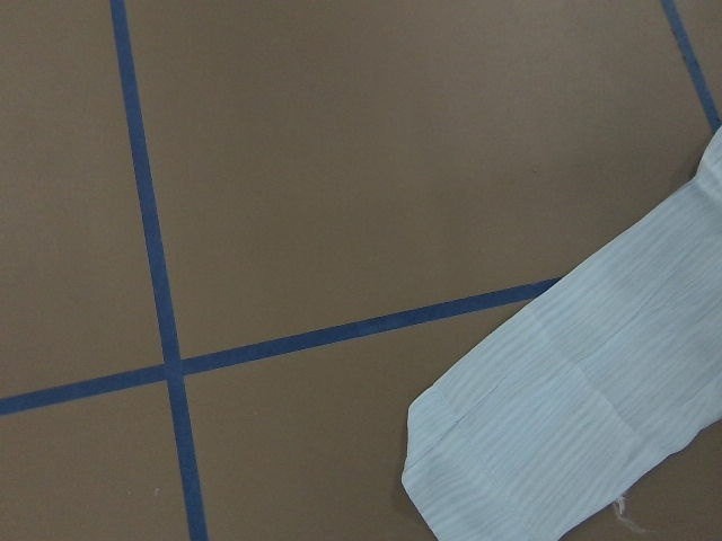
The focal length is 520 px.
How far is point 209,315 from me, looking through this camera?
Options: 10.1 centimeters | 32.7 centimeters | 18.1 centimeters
32.7 centimeters
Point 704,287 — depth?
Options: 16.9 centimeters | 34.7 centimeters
34.7 centimeters
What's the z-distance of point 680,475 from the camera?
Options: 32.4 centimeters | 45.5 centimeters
32.4 centimeters
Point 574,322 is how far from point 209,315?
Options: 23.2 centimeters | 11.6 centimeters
23.2 centimeters
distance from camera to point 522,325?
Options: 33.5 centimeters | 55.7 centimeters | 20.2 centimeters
33.5 centimeters
